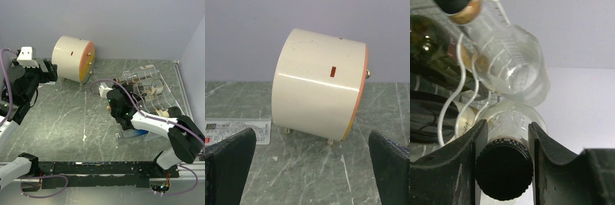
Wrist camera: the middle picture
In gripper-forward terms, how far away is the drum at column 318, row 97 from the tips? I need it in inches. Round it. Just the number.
7
